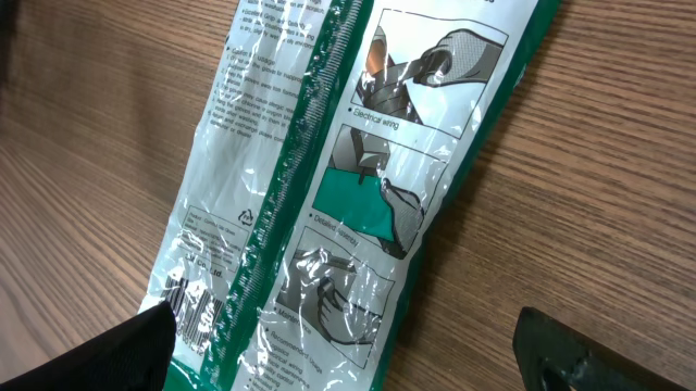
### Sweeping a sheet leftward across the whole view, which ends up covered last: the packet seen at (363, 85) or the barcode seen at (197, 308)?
the barcode

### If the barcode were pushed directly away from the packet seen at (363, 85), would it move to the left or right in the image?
left

